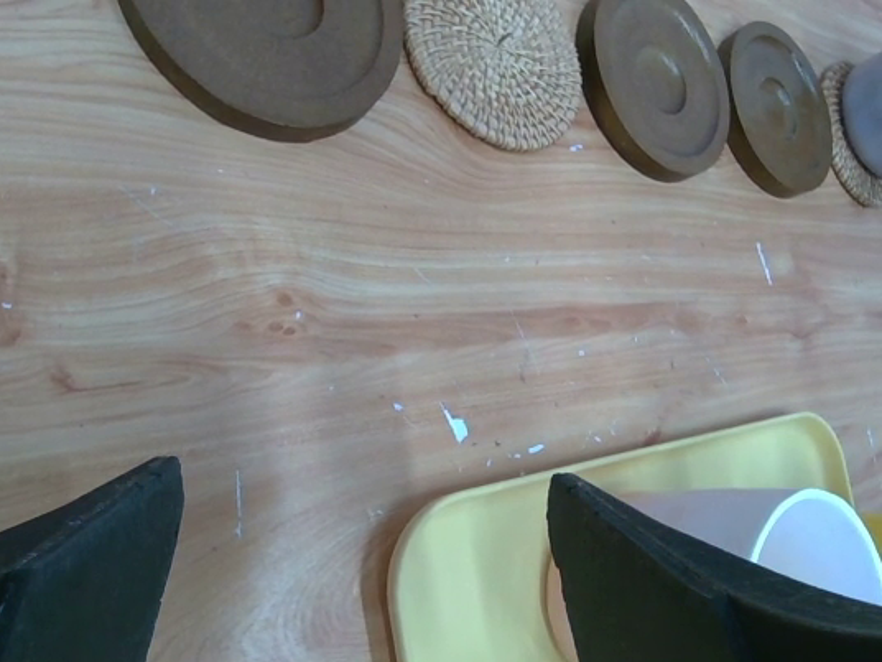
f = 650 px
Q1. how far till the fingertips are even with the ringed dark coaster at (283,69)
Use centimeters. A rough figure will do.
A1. Around 16 centimeters.

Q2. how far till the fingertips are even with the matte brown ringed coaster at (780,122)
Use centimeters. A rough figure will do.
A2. Around 31 centimeters.

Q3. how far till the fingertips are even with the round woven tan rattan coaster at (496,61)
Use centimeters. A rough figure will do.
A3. Around 22 centimeters.

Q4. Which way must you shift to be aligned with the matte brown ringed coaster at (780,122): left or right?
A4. Right.

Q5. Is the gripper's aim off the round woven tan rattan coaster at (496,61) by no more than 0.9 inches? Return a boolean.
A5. False

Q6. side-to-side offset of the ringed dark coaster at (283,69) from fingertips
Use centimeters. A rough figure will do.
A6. Left 3 centimeters.

